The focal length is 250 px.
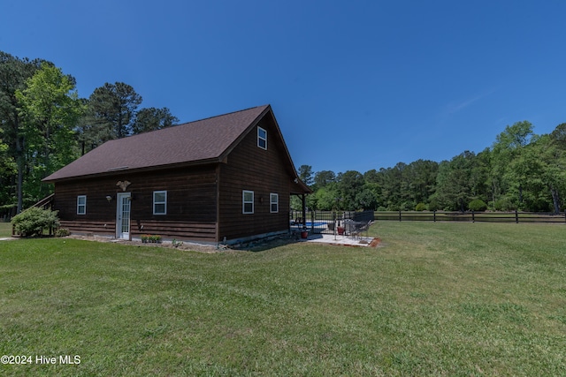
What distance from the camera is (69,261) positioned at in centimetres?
671

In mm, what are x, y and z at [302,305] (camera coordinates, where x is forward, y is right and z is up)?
(3912, 300, -1845)

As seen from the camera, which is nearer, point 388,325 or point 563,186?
point 388,325

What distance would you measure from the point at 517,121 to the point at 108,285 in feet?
185

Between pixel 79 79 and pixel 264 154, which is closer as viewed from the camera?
pixel 264 154

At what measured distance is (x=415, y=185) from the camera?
57.3m

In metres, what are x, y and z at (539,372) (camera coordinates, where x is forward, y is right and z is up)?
(2.34, 2.42, -1.74)

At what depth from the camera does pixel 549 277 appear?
17.5ft

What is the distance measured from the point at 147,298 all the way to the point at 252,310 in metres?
1.83

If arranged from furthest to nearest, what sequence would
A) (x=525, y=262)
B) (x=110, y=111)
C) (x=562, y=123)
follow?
(x=562, y=123) → (x=110, y=111) → (x=525, y=262)

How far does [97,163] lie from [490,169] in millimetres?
62964

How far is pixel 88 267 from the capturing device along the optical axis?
6.16 m

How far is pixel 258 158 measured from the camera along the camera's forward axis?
1159 centimetres

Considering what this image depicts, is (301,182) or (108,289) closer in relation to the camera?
(108,289)

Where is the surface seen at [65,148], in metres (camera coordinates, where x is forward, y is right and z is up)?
(24.44, -21.52, 3.93)

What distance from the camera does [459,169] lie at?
164 ft

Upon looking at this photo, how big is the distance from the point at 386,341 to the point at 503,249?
28.5 feet

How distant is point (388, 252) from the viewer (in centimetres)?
812

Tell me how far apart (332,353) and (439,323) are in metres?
1.72

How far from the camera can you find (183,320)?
10.9ft

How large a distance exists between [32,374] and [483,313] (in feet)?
17.7

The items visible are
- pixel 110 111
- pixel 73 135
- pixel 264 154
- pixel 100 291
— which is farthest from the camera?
pixel 110 111

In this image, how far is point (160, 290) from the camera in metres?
4.49
